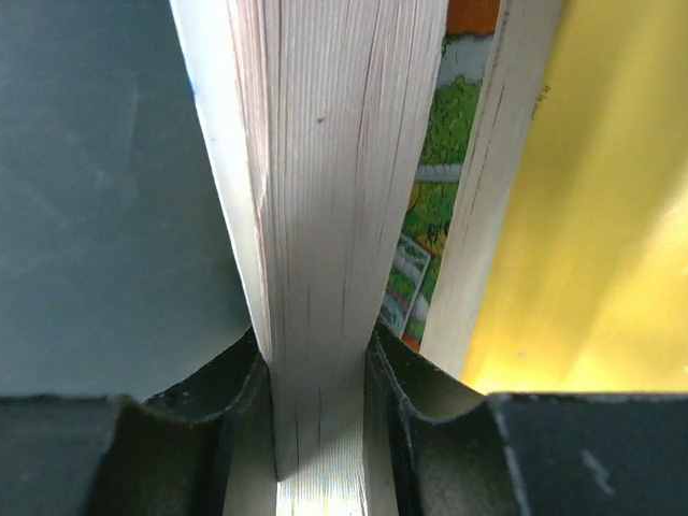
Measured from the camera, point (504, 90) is 14 cm away.
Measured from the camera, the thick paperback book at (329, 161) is 8 cm away.
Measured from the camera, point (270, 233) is 8 cm away.
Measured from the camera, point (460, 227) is 15 cm away.
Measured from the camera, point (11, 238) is 16 cm away.
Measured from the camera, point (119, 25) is 14 cm away.
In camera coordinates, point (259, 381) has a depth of 9 cm.
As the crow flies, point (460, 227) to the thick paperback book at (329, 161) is 8 cm.
